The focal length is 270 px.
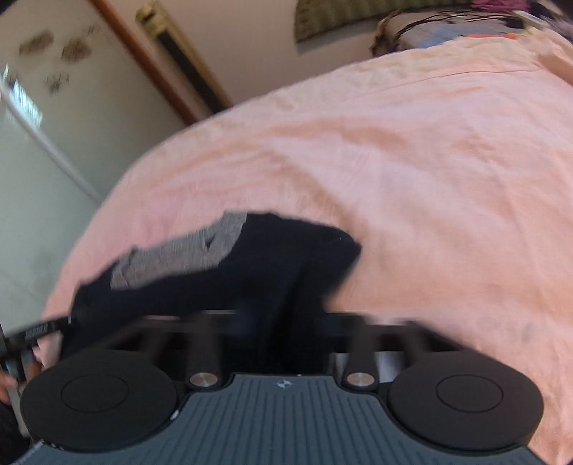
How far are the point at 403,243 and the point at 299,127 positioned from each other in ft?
0.678

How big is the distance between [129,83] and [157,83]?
0.573 ft

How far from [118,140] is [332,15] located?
1056mm

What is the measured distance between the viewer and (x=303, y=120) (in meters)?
0.303

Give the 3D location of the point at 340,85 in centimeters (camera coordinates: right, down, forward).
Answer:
(8.4, -22.8, 34.0)

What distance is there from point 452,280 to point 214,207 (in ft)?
0.773

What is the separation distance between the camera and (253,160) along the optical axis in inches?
11.89

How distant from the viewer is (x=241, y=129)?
1.266ft

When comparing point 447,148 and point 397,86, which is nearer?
point 447,148

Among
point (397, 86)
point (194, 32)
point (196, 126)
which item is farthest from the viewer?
point (194, 32)

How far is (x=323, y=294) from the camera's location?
13.3 cm

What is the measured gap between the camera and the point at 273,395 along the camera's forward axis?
53mm

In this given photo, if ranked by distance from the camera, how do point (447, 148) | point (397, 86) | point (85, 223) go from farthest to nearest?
point (85, 223) > point (397, 86) > point (447, 148)

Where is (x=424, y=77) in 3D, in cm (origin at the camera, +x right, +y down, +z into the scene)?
(17.9, -20.7, 25.8)

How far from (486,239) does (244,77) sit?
1.298 m

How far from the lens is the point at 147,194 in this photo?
1.409ft

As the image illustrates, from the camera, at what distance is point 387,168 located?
0.193 m

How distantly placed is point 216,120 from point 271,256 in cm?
45.2

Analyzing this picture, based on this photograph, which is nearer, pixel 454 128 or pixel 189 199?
pixel 454 128

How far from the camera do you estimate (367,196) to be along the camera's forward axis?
0.606ft

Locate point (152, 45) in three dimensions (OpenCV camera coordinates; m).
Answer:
(-0.679, -1.006, 0.983)

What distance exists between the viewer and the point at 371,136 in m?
0.226

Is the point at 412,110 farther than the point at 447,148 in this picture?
Yes
